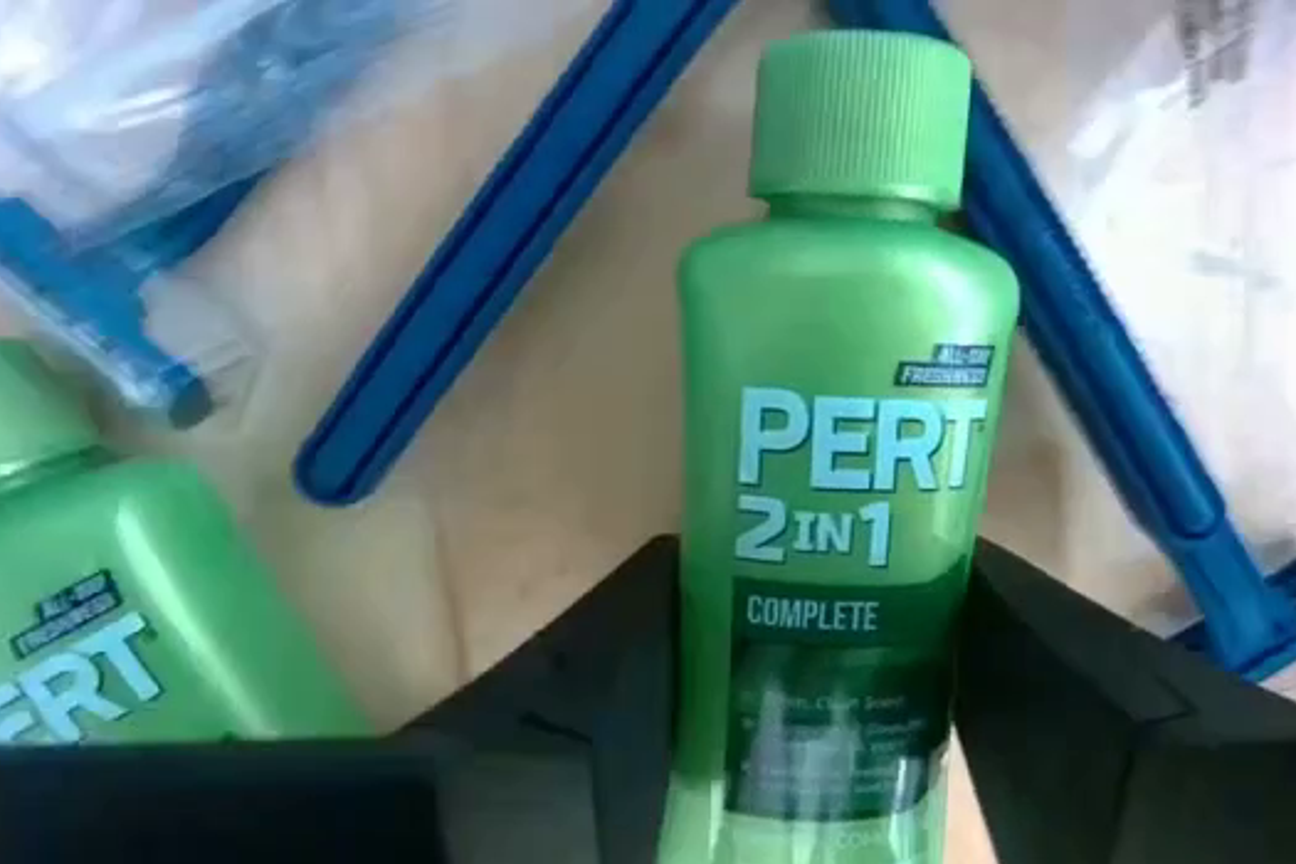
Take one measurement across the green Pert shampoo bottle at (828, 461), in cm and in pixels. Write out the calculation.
Actual size ~ 3.2 cm
Edges: (686, 457), (987, 467)
Size in pixels = sqrt((987 - 686)**2 + (467 - 457)**2) = 301 px
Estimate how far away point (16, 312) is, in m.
0.10
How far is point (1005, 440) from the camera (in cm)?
11.3
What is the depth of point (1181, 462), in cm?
10.8
